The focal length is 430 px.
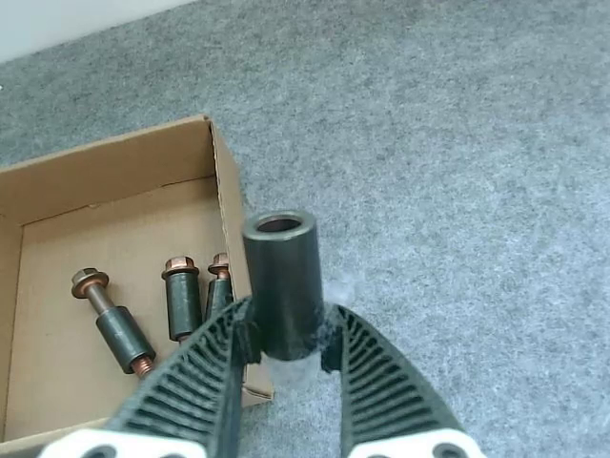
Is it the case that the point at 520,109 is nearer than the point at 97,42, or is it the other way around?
the point at 520,109

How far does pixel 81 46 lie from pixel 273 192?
22.2 cm

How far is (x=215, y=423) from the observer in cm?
8.2

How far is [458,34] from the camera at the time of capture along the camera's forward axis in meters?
0.296

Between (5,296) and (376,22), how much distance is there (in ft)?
0.985

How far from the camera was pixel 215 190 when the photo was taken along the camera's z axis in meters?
0.272

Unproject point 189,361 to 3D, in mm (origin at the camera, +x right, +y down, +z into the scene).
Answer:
(-28, 29, 96)

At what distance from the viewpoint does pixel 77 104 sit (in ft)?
1.062

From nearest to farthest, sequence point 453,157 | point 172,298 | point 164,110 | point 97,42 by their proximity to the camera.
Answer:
point 172,298 → point 453,157 → point 164,110 → point 97,42

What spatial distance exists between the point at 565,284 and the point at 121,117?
0.303 m

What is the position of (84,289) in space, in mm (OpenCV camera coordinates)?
(-128, 33, 238)

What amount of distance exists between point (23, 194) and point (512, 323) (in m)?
0.282

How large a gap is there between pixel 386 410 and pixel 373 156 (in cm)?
20.1

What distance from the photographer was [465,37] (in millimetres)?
294

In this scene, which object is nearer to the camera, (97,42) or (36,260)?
(36,260)

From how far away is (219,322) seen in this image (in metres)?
0.110

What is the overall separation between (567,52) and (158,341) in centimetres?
30.7

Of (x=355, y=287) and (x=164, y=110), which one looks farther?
(x=164, y=110)

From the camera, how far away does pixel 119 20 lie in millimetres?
352

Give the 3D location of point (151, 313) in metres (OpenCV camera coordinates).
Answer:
(-0.094, 0.048, 0.244)

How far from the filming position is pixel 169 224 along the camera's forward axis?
0.876 feet

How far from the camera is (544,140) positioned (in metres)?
0.254

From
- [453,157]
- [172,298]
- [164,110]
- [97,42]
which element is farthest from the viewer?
[97,42]
